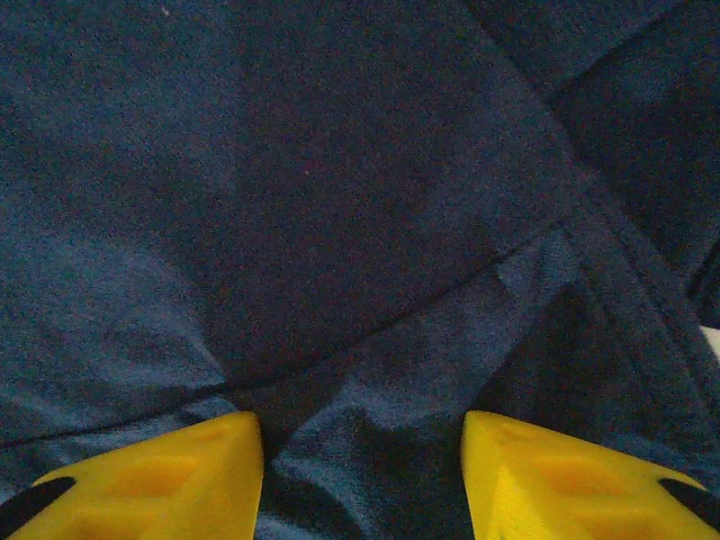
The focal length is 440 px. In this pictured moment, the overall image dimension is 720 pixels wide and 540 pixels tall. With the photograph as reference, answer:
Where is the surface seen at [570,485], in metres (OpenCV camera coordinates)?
(0.034, 0.036, 0.071)

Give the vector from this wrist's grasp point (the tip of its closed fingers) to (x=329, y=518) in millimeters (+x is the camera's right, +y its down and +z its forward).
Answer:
(-8, 20, 2)

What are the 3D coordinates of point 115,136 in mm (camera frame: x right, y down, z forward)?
(-45, -23, 79)

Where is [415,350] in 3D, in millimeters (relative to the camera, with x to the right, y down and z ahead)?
(10, 16, 85)

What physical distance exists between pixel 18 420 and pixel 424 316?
91 millimetres

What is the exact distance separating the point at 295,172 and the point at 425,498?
74 mm

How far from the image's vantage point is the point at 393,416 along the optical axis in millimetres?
88

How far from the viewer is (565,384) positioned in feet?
0.287

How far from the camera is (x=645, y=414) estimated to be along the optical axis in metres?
0.086

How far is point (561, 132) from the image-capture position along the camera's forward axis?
0.247 ft

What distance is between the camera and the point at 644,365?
0.082 meters

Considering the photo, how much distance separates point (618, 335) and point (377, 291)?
46mm

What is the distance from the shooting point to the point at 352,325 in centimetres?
8.6

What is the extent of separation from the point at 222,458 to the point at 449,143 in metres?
0.065

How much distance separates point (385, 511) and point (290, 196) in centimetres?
7.0

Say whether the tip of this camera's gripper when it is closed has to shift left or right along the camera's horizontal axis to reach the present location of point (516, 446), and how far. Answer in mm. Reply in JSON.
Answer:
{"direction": "right", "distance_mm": 25}

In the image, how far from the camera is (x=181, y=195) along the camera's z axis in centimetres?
8.1

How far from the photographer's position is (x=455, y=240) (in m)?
0.081

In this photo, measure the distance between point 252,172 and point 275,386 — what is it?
0.043 m

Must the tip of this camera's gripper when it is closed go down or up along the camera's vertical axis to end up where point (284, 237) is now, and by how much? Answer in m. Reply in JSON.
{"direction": "up", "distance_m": 0.041}

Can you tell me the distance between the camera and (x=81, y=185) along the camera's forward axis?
0.268 ft

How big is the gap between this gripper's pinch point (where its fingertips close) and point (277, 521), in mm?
29
